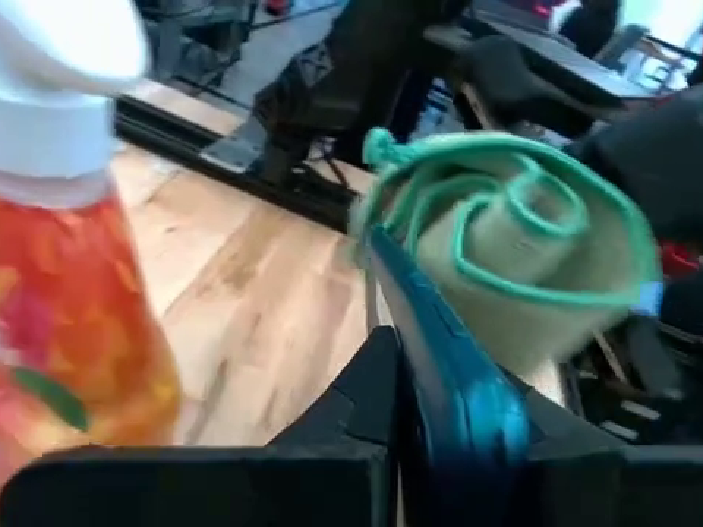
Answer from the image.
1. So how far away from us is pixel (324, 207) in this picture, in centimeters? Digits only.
60.1
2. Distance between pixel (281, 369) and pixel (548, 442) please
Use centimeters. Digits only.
35.8
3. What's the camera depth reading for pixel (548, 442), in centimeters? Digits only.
5.6
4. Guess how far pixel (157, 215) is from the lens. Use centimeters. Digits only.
50.3
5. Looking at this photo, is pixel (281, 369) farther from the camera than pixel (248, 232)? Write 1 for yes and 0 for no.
0
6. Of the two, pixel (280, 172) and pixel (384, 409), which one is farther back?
pixel (280, 172)
